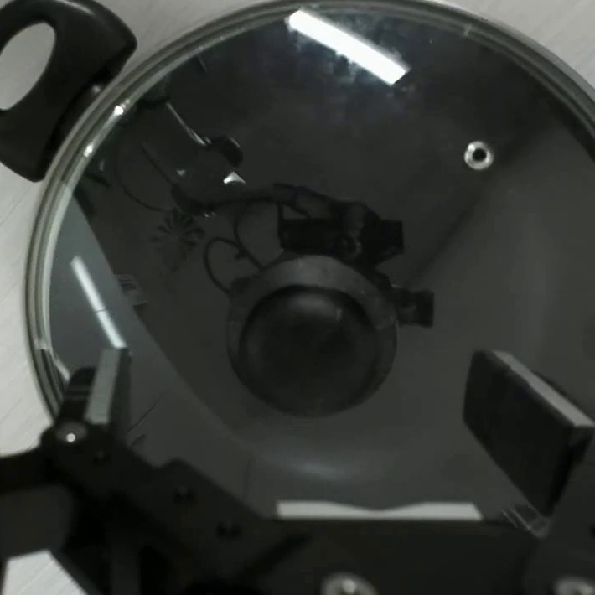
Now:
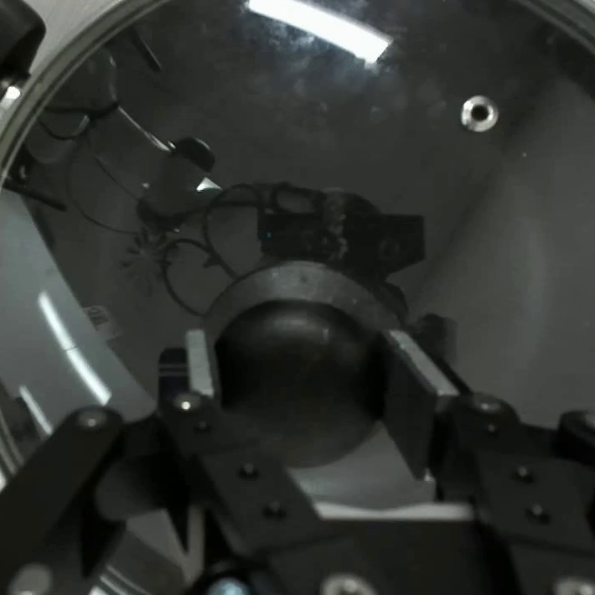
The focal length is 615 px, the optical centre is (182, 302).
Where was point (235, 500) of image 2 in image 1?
on the gripper
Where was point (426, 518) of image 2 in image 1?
on the gripper
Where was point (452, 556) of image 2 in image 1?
on the gripper
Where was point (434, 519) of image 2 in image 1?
on the gripper
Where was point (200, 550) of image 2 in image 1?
on the gripper
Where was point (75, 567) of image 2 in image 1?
on the gripper
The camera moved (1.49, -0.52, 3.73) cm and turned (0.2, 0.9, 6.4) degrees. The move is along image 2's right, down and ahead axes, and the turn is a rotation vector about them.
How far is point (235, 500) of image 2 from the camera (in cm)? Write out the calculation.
Match in image 1: it moves with the camera, so can't triangulate
Estimated depth ≈ 9.1 cm
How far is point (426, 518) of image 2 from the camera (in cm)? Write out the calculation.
Match in image 1: it moves with the camera, so can't triangulate
Estimated depth ≈ 9.7 cm
